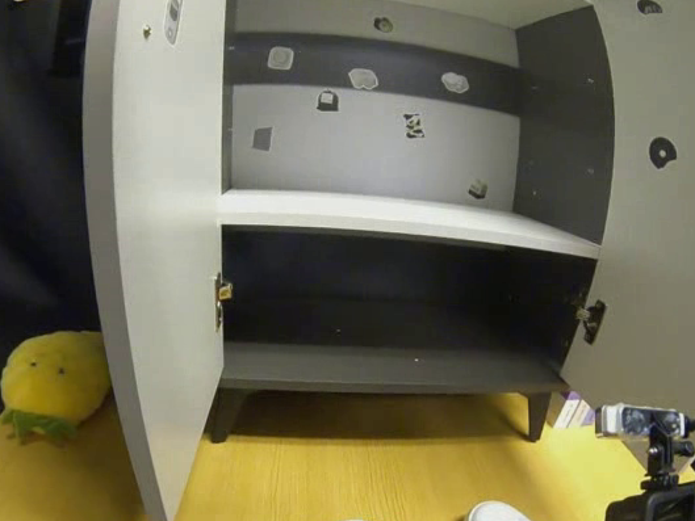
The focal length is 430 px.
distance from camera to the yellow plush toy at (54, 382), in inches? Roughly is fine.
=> Looks like 16 in.
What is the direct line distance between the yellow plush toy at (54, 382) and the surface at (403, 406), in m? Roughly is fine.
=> 0.50 m
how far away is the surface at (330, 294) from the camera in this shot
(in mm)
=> Roughly 718 mm from the viewpoint.
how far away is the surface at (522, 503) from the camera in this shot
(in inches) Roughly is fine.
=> Approximately 16 in.
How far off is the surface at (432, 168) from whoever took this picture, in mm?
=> Depth: 703 mm.
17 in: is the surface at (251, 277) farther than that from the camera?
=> yes
